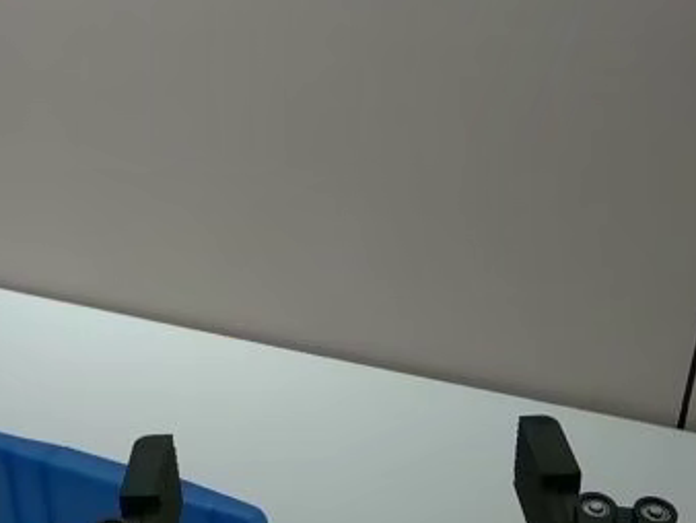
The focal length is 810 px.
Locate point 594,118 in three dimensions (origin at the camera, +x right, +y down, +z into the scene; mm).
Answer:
(158, -92, 523)

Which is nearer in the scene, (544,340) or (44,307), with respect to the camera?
(544,340)

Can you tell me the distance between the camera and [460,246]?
1.925 ft

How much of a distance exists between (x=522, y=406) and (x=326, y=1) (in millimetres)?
318

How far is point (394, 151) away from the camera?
57.7 cm

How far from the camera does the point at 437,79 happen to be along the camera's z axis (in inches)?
21.52

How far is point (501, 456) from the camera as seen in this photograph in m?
0.540

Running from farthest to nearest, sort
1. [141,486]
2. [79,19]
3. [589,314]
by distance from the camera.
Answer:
[79,19] > [589,314] > [141,486]

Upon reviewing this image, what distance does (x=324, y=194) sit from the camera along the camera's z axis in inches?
23.93

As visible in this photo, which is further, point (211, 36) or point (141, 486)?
point (211, 36)

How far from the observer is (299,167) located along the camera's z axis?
1.988 feet

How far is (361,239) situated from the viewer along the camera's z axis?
61.2 centimetres

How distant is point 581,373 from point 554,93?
205 millimetres

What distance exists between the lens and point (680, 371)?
0.569 meters

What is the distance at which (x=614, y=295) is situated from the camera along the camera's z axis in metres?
0.563

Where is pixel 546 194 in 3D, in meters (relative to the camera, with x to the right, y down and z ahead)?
(0.134, -0.045, 0.552)

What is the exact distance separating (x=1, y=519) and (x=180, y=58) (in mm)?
345

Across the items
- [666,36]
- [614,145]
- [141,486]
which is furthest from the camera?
[614,145]

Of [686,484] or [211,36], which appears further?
[211,36]

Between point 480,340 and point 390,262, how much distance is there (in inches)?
3.51

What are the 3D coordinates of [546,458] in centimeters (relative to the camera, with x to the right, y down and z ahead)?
(3.8, 3.7, 15.7)

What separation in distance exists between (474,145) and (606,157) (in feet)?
0.283

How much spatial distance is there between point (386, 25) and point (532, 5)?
97 millimetres
